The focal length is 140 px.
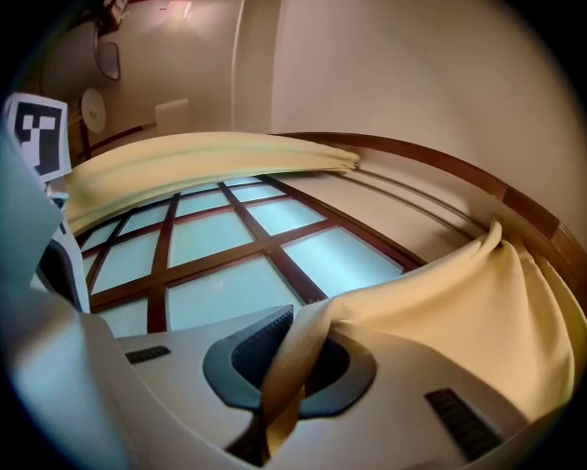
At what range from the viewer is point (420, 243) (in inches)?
14.03

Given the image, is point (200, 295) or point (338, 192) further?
point (338, 192)

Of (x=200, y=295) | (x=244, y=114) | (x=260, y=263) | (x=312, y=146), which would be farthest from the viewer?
(x=244, y=114)

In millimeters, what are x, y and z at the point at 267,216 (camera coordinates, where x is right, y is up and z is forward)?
(-85, 60, 447)

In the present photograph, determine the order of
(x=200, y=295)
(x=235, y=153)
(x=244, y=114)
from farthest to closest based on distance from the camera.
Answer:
(x=244, y=114) → (x=235, y=153) → (x=200, y=295)

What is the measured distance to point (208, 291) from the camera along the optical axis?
221 millimetres

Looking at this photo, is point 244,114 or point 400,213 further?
point 244,114

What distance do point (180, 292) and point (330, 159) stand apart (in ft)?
2.407

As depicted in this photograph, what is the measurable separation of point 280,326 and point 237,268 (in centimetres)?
21.2

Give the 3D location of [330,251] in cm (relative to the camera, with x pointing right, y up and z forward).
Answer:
(9.0, -4.1, 33.0)

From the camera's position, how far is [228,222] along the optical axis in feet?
1.359

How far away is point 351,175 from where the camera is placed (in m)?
0.809

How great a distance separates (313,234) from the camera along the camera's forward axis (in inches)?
15.16

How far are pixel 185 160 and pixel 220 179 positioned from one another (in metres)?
0.119

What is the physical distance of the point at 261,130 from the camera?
198.3 cm

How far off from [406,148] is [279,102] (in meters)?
2.069

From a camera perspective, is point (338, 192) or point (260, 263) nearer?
point (260, 263)

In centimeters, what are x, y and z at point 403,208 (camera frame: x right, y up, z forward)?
(55.4, 13.5, 59.0)

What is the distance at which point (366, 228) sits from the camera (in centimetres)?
40.8

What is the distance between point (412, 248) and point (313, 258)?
30.5cm

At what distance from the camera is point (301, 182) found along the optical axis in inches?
29.15

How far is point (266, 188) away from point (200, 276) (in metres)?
0.516

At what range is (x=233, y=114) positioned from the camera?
1.605 meters
